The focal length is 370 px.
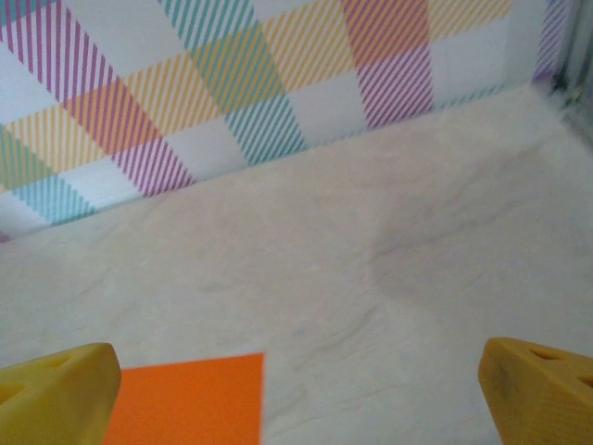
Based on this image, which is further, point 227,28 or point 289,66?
point 289,66

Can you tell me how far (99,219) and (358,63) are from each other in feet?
1.388

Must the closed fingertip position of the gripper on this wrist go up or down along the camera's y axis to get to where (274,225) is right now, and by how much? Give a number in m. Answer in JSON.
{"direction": "up", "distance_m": 0.033}

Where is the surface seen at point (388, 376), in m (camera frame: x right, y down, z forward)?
(0.078, 0.124, 0.293)

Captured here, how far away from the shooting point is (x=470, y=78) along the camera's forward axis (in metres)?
0.456

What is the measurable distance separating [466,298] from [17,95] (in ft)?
1.773

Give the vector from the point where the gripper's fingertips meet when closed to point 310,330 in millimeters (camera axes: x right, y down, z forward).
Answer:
(16, 63, 243)

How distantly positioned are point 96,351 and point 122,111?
1.451 ft

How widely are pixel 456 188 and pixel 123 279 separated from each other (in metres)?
0.402

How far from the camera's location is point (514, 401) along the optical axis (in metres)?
0.080

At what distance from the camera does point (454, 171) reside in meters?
0.396

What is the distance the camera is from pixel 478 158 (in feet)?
1.302

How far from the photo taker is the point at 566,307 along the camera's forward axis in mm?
284

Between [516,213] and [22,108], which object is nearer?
[516,213]

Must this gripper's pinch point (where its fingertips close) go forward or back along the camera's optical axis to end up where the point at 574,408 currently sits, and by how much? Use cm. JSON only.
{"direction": "back", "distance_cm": 2.9}

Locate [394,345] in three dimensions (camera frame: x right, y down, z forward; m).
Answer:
(0.086, 0.102, 0.306)

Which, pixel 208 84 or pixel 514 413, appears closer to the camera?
pixel 514 413

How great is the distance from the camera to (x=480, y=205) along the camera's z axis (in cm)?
36.2

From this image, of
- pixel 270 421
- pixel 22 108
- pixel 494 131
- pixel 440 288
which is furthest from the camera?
pixel 22 108

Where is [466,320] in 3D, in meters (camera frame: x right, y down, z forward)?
(0.145, 0.080, 0.301)

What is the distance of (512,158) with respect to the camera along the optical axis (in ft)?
1.257

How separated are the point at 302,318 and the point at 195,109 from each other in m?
0.294

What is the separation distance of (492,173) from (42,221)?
2.150ft

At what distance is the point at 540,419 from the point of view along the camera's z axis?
2.82 inches

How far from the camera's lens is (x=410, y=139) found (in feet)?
1.463

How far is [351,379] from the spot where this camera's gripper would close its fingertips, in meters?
0.232

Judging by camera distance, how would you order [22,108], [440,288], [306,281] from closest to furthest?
[440,288] < [306,281] < [22,108]
